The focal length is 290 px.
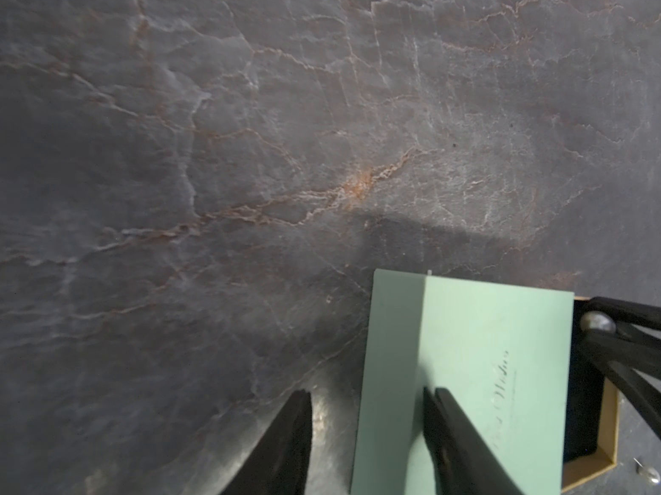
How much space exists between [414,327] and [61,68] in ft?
0.410

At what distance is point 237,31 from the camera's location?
105 millimetres

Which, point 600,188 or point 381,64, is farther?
point 600,188

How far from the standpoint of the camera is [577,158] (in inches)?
7.27

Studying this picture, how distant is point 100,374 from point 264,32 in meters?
0.118

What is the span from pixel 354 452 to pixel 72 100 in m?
0.151

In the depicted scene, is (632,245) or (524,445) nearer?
(524,445)

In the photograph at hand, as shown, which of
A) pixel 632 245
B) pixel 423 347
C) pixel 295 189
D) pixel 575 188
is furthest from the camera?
pixel 632 245

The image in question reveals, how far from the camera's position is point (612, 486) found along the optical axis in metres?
0.203

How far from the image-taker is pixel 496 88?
153mm

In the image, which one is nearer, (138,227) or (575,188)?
(138,227)

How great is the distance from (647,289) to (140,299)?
0.368m

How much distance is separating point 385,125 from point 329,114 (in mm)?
27

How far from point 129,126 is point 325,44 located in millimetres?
76

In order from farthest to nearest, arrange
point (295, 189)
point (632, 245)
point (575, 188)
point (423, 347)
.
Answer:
point (632, 245)
point (575, 188)
point (295, 189)
point (423, 347)

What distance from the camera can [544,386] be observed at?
4.26 inches

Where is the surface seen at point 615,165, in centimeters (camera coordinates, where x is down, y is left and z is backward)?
(-6.2, -23.0, -20.5)

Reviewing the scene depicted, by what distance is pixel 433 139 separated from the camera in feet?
0.450

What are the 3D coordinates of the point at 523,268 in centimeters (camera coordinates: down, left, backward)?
(1.2, -11.9, -16.3)

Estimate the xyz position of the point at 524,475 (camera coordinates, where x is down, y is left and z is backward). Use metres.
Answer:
(0.083, -0.075, -0.103)

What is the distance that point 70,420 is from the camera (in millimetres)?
90

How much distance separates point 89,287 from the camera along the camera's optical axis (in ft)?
0.300

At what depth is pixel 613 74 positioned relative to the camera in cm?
20.3
